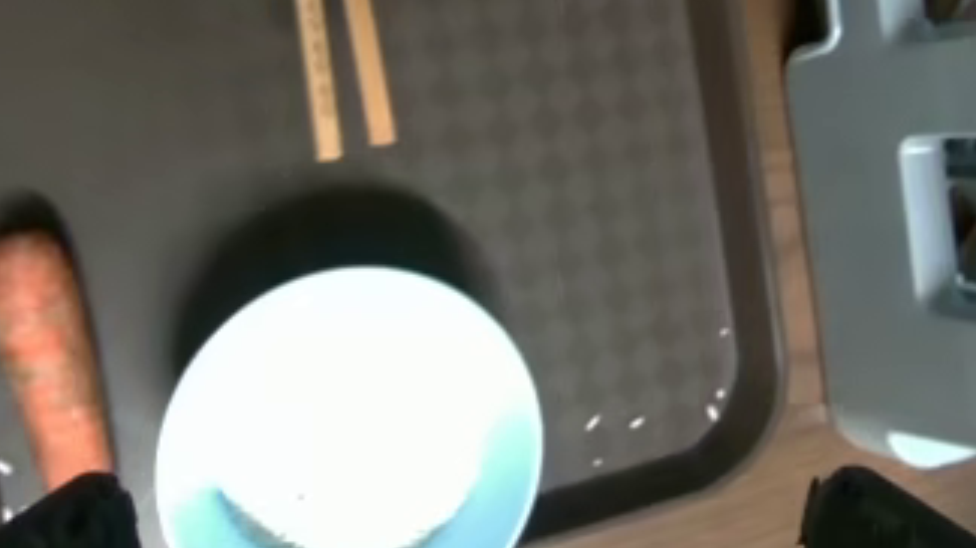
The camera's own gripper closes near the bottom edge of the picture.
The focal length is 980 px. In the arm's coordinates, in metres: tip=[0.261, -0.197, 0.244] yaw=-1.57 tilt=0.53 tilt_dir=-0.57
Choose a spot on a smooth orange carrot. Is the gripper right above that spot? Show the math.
Smooth orange carrot: pixel (31, 296)
Going straight down, the gripper lands at: (238, 263)
Error right in the image ≈ -0.062 m
Error up in the image ≈ -0.006 m
Image right, in the arm's axes = (cos(yaw), sin(yaw)) = (cos(-1.57), sin(-1.57)) = (0.001, -1.000)
Image up, in the arm's axes = (-sin(yaw), cos(yaw)) = (1.000, 0.001)
Move = error right · image right + error up · image up = -0.062 · (0.001, -1.000) + (-0.006) · (1.000, 0.001) = (-0.006, 0.062) m
New position = tip + move = (0.261, -0.197) + (-0.006, 0.062) = (0.255, -0.135) m
Distance to move = √((-0.006)² + 0.062²) = 0.062 m
Lined up (within 0.02 m)? 0.062 ≥ 0.02, so no
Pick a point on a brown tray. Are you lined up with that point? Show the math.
Brown tray: pixel (79, 43)
Going straight down, the gripper lands at: (238, 263)
Error right in the image ≈ -0.051 m
Error up in the image ≈ 0.072 m
Image right, in the arm's axes = (cos(yaw), sin(yaw)) = (cos(-1.57), sin(-1.57)) = (0.001, -1.000)
Image up, in the arm's axes = (-sin(yaw), cos(yaw)) = (1.000, 0.001)
Move = error right · image right + error up · image up = -0.051 · (0.001, -1.000) + 0.072 · (1.000, 0.001) = (0.072, 0.051) m
New position = tip + move = (0.261, -0.197) + (0.072, 0.051) = (0.333, -0.146) m
Distance to move = √(0.072² + 0.051²) = 0.088 m
Lined up (within 0.02 m)? 0.088 ≥ 0.02, so no
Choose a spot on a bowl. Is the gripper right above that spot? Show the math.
Bowl: pixel (359, 371)
Going straight down, the gripper lands at: (238, 263)
Error right in the image ≈ 0.040 m
Error up in the image ≈ -0.036 m
Image right, in the arm's axes = (cos(yaw), sin(yaw)) = (cos(-1.57), sin(-1.57)) = (0.001, -1.000)
Image up, in the arm's axes = (-sin(yaw), cos(yaw)) = (1.000, 0.001)
Move = error right · image right + error up · image up = 0.040 · (0.001, -1.000) + (-0.036) · (1.000, 0.001) = (-0.036, -0.040) m
New position = tip + move = (0.261, -0.197) + (-0.036, -0.040) = (0.225, -0.237) m
Distance to move = √((-0.036)² + (-0.040)²) = 0.054 m
Lined up (within 0.02 m)? 0.054 ≥ 0.02, so no
